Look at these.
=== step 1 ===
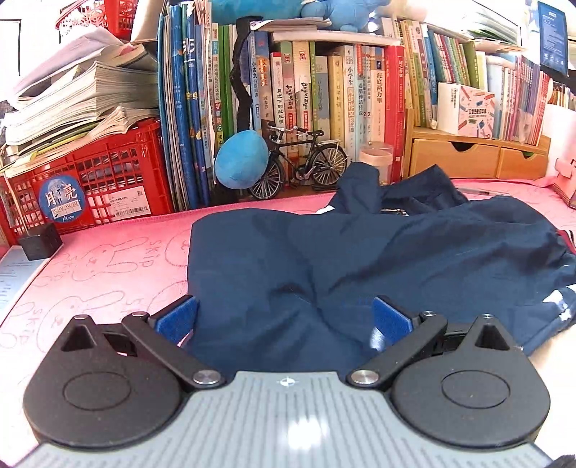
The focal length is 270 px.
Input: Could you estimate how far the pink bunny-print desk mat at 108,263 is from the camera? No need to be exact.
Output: Its depth is about 26 cm.
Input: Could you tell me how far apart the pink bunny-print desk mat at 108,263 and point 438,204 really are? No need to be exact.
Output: Somewhere around 41 cm.
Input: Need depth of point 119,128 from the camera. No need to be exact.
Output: Estimated at 21 cm.
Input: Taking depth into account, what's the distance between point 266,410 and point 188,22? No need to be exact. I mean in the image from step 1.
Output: I'd say 37 cm.
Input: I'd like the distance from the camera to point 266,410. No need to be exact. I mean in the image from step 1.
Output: 5 cm.
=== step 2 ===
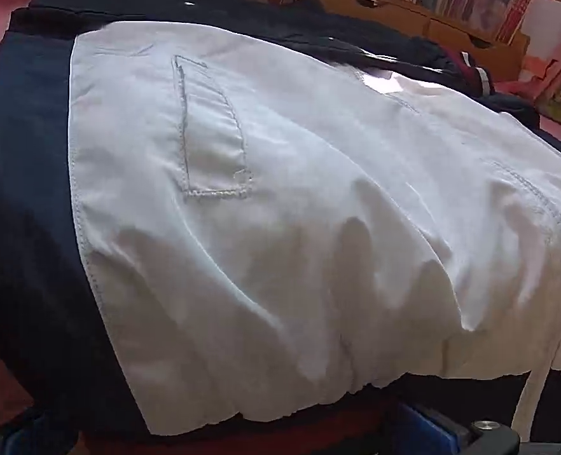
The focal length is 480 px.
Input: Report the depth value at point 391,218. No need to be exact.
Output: Maybe 13 cm.
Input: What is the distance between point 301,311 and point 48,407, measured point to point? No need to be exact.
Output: Around 7 cm, point to point.
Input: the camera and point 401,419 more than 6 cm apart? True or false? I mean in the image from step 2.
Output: True.
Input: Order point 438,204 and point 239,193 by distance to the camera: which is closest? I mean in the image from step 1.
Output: Point 438,204 is closer.
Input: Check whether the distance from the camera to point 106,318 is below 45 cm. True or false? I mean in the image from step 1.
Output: True.
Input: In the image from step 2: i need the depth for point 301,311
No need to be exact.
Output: It's about 12 cm away.
